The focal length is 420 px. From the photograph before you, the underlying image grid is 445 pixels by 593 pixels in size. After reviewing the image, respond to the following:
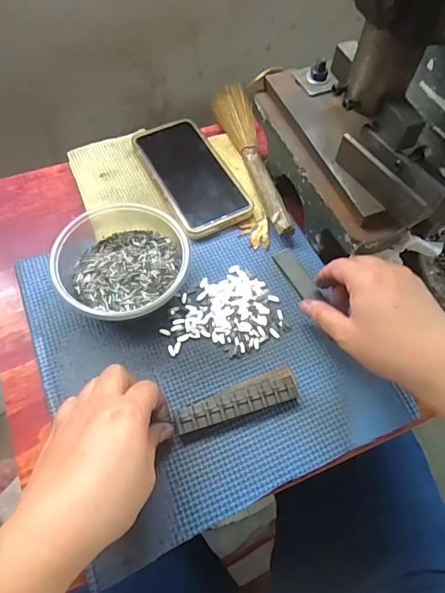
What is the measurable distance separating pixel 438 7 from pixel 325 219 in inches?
6.64

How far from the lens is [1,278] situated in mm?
407

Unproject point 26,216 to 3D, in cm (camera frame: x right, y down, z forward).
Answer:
(-20.7, -8.4, 44.6)

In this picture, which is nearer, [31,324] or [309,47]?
[31,324]

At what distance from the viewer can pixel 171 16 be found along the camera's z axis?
55.9 cm

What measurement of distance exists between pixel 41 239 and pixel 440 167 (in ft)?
1.299

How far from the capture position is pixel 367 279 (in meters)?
0.307

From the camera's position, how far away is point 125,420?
0.262 meters

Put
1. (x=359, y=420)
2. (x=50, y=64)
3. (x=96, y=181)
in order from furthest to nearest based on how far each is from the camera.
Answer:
(x=50, y=64) > (x=96, y=181) > (x=359, y=420)

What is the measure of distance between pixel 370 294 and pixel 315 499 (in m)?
0.257

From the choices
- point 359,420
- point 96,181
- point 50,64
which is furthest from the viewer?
point 50,64

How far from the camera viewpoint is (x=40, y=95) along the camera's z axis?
0.601 meters

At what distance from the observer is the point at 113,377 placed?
1.004 ft

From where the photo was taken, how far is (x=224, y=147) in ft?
1.608

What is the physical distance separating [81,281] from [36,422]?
0.123 meters

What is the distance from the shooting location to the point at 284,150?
16.27 inches

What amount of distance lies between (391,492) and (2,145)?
0.685 meters

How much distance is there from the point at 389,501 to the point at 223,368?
0.756 feet

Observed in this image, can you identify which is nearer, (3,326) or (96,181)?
(3,326)

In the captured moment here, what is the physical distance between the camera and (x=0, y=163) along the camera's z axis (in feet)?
2.115

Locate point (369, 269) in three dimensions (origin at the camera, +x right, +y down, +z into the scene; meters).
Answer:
(0.108, -0.020, 0.311)

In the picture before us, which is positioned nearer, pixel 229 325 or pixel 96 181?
pixel 229 325

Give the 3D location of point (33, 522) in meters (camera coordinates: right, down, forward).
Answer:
(-0.099, 0.117, 0.220)
